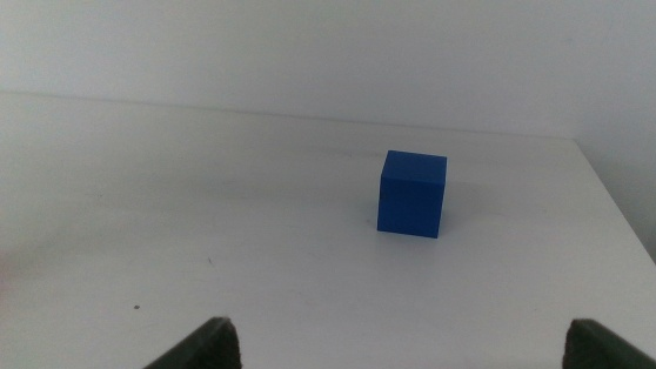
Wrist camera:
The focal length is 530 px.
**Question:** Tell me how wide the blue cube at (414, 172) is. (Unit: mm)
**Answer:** 49 millimetres

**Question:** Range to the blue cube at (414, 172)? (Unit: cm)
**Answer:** 43.0 centimetres

